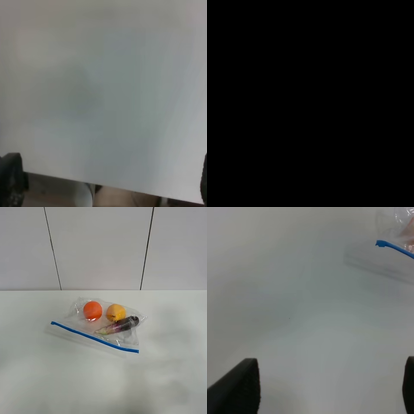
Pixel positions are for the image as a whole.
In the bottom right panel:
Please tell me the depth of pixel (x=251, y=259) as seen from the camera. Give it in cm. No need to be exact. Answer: I'd say 44 centimeters.
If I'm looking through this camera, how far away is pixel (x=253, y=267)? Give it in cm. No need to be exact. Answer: 43 centimeters.
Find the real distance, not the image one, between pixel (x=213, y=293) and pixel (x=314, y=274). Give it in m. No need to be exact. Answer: It comes to 0.16 meters.
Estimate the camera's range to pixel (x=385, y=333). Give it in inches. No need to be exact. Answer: Estimated at 15 inches.
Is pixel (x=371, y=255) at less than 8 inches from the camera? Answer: no
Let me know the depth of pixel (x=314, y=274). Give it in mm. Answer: 428 millimeters.
